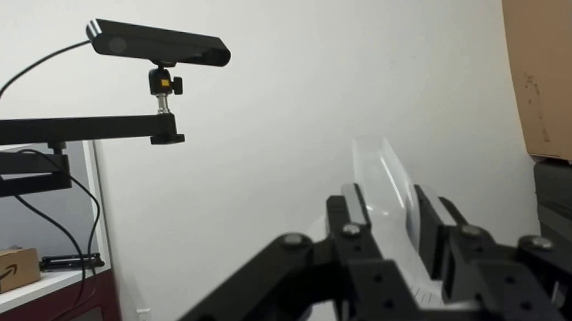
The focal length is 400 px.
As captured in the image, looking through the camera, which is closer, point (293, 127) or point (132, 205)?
point (293, 127)

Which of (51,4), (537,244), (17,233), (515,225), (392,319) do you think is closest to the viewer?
(392,319)

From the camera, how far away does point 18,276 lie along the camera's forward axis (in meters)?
1.436

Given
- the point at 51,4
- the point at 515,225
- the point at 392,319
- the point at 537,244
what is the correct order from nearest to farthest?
the point at 392,319 < the point at 537,244 < the point at 515,225 < the point at 51,4

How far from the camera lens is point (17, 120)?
45.1cm

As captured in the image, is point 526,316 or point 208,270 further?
point 208,270

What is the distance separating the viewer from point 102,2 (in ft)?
4.577

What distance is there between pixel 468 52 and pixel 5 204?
1.810m

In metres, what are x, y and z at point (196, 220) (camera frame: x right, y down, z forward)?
(-0.329, 0.224, 1.511)

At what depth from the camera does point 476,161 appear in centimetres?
122.1

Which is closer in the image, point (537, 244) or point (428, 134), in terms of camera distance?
point (537, 244)

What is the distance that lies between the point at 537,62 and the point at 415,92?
0.356 metres

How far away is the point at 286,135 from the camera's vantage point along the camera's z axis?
1.388 m

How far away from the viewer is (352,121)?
4.332 feet

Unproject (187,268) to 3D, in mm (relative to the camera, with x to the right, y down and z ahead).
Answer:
(-373, 412, 1544)

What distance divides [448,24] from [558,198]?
592 mm

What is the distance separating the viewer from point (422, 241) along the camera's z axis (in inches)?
6.16

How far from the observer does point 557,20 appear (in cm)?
83.4

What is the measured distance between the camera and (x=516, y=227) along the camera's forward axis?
1.196 meters

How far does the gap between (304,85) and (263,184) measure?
37.5cm

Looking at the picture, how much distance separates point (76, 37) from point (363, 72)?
988 millimetres

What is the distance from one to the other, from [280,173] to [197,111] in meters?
0.373

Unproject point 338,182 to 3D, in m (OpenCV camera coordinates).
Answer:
(0.180, 0.074, 1.353)
